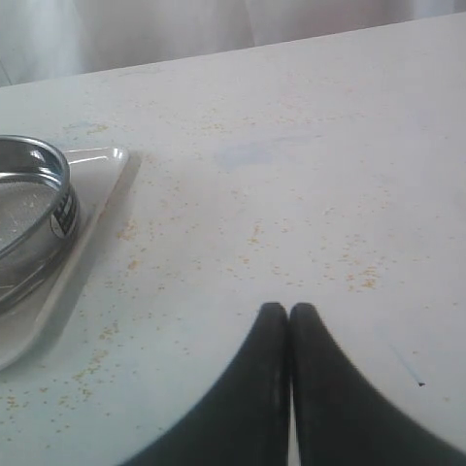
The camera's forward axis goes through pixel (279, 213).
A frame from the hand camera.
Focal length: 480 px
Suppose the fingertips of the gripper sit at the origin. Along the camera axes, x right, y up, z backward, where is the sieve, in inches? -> (-9.0, 1.5, -12.2)
